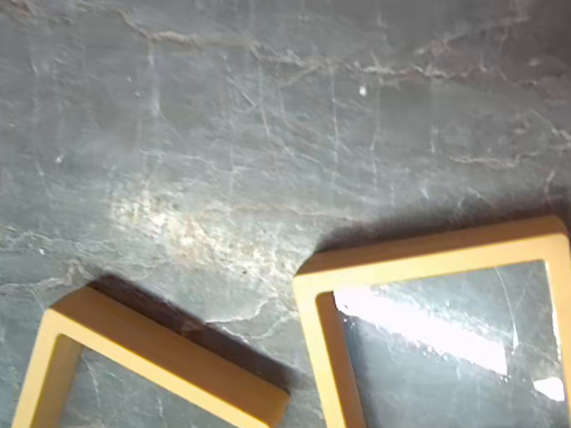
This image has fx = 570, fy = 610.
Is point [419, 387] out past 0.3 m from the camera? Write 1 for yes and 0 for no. 0
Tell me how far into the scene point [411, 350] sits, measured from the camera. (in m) 0.204 m.
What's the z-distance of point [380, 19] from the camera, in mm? 178 mm.
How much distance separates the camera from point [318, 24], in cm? 18.6 cm.
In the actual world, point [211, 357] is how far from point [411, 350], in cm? 7.6 cm.
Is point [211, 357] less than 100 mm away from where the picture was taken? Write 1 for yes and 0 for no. 0
